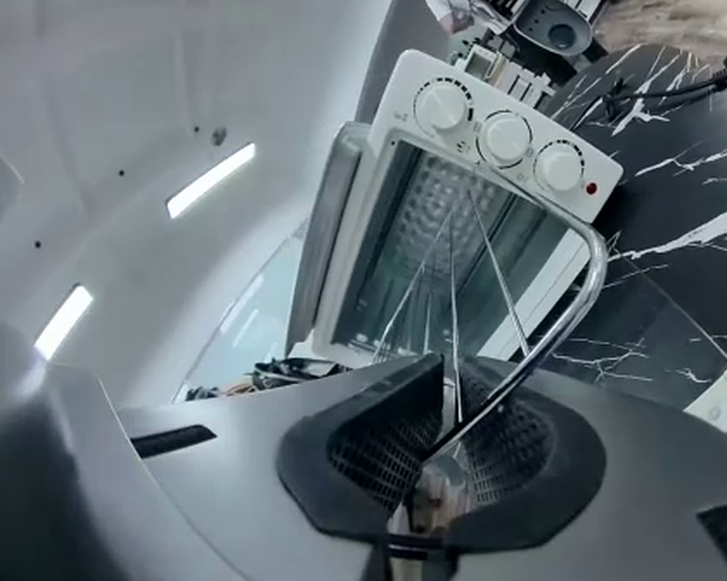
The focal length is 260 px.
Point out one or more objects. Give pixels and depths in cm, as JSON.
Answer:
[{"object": "oven", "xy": [488, 144], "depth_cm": 17.2}]

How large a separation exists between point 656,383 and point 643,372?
1.5cm

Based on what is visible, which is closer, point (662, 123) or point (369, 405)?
point (369, 405)

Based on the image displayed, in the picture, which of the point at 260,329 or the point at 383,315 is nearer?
the point at 383,315

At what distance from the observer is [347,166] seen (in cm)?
22.9

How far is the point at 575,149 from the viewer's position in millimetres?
159

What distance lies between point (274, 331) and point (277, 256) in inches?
39.55

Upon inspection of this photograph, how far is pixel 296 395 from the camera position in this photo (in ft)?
0.278

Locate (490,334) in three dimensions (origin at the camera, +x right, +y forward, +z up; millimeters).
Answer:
(175, 347, -69)

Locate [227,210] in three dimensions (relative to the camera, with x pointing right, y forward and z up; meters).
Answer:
(-1.900, 3.502, 1.004)

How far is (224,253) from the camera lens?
358.2cm

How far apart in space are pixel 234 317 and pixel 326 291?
3254 millimetres

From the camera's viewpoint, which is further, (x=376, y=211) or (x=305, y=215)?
(x=305, y=215)

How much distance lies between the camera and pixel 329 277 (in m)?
0.325

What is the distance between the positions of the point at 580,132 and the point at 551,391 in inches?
17.33

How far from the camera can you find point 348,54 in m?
2.461

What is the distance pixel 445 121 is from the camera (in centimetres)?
17.3

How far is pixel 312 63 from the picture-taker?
2.631 metres
